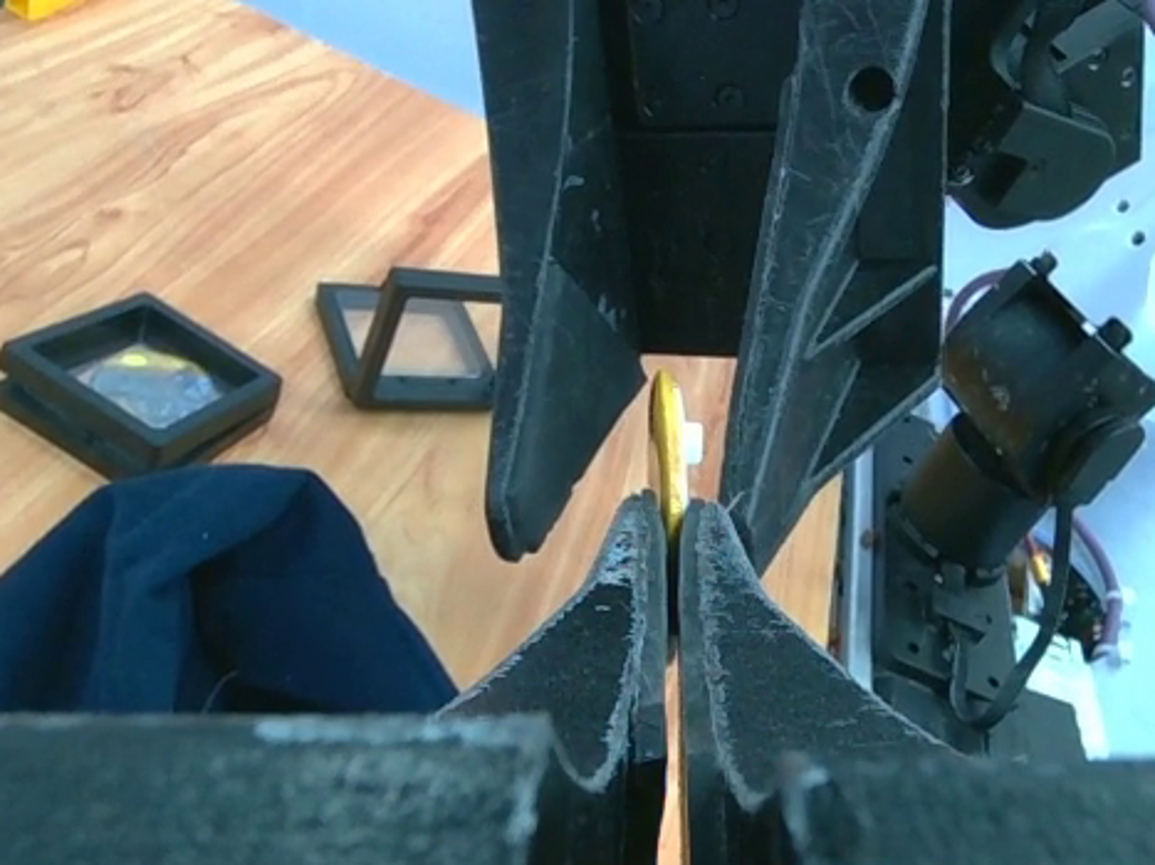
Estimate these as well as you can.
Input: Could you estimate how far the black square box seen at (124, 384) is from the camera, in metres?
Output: 0.388 metres
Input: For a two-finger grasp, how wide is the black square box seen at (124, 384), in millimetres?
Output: 74 millimetres
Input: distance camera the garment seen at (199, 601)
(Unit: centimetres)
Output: 24.8 centimetres
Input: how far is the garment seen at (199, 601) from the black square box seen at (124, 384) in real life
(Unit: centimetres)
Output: 17.5 centimetres
